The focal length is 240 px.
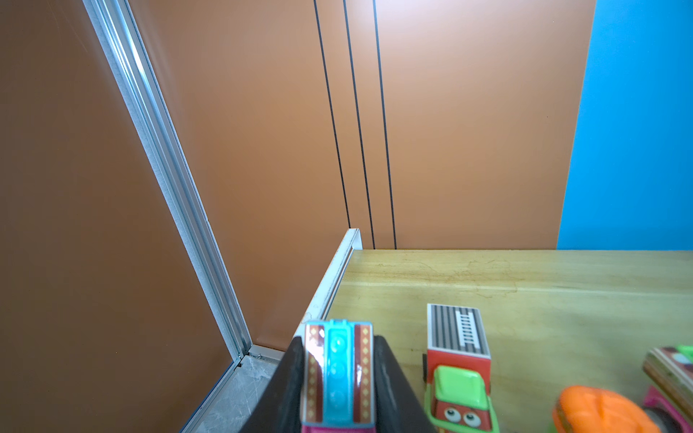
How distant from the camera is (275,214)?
0.45 m

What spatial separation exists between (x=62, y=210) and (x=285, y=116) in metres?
0.34

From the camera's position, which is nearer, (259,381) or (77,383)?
(77,383)

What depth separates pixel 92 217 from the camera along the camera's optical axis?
377 mm

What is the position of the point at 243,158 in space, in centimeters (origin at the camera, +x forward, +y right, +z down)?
(42.7, -16.5, -8.3)

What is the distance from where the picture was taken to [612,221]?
0.917 ft

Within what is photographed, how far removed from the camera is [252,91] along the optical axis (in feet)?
1.23

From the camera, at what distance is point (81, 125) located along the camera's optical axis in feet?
1.20

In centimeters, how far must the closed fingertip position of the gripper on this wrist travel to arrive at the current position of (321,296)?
8.1

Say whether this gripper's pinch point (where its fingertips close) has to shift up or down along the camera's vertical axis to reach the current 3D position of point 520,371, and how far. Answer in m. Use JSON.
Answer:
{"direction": "down", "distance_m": 0.032}

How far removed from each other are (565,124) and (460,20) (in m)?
0.15

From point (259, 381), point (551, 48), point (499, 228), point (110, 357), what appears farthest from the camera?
point (259, 381)

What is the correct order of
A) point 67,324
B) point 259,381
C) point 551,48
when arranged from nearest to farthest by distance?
point 551,48, point 67,324, point 259,381

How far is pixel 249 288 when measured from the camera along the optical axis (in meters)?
0.56

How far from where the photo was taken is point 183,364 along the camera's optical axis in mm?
504

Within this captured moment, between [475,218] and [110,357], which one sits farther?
[110,357]

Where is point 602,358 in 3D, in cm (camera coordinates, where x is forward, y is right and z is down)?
(13.0, 14.2, 7.5)

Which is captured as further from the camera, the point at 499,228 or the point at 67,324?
the point at 67,324

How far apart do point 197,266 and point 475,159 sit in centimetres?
55.5

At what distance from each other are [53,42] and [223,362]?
0.63 m

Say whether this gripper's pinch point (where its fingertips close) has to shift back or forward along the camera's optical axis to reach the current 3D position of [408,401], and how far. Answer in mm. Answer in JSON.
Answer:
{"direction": "back", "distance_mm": 32}

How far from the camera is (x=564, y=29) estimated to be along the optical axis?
0.774 feet

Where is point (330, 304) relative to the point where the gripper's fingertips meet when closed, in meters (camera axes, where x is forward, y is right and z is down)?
(0.105, -0.005, 0.023)

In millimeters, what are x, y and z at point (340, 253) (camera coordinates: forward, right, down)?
(221, 2, 38)

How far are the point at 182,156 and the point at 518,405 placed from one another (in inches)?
22.06

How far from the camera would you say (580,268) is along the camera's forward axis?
18.9 centimetres

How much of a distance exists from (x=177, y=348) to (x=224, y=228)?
0.24m
